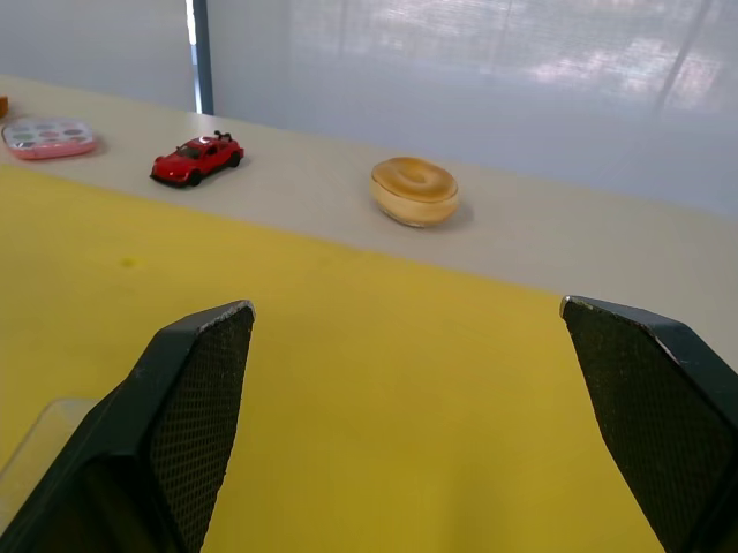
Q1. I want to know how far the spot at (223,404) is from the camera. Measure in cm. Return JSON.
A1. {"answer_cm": 8.2}

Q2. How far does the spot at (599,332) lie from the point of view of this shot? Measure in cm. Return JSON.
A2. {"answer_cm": 8.7}

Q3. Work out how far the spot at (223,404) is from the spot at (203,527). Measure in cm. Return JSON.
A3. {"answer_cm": 2.0}

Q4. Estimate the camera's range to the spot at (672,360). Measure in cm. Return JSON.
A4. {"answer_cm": 6.7}

